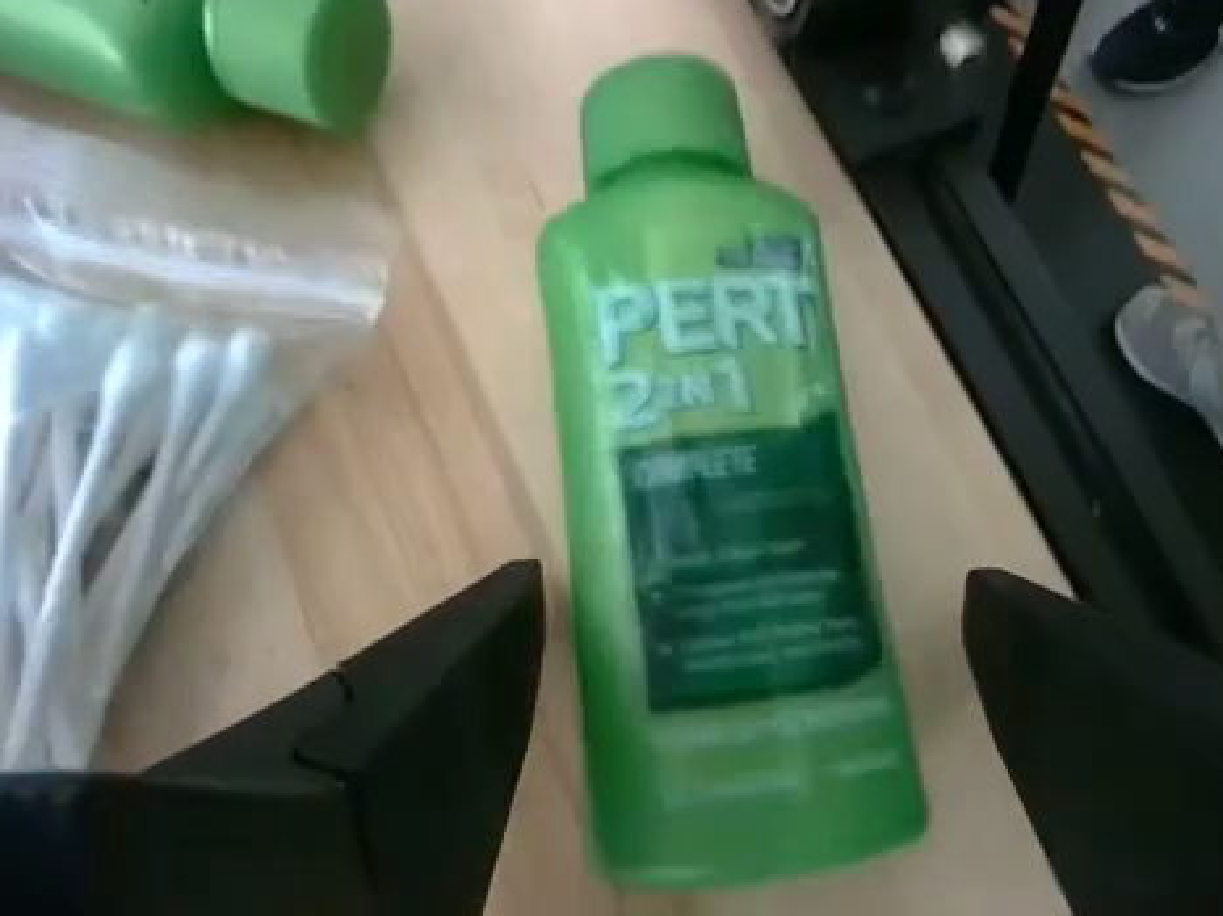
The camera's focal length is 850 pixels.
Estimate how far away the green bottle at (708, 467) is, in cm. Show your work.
Actual size ~ 3.4 cm
Edges: (565, 493), (852, 441)
Size in pixels = sqrt((852 - 565)**2 + (493 - 441)**2) = 292 px
Depth = focal length * actual size / size in pixels = 850 * 3.4 / 292 = 9.9 cm
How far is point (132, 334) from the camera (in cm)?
10.8
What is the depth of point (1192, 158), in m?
1.09
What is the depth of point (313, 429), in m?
0.12
